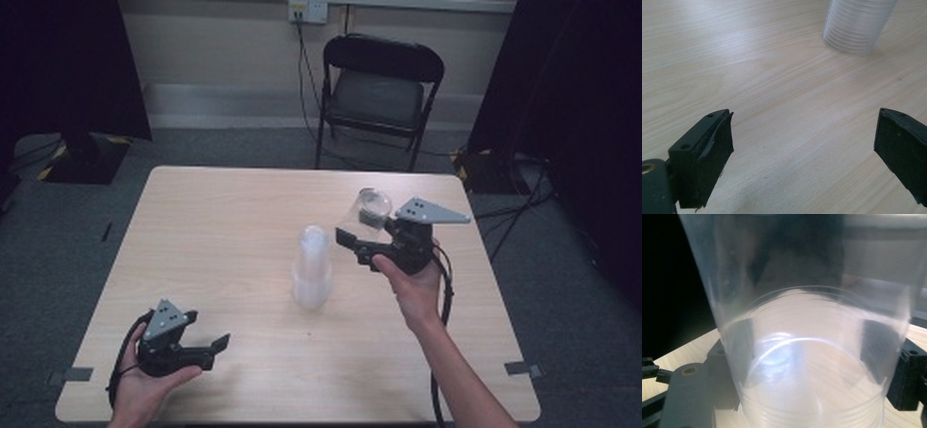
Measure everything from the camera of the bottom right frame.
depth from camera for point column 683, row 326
0.82 meters
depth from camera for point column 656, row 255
0.68 meters
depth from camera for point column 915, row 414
0.27 meters
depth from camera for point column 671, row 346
0.81 meters
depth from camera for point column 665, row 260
0.70 meters
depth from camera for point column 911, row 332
0.41 meters
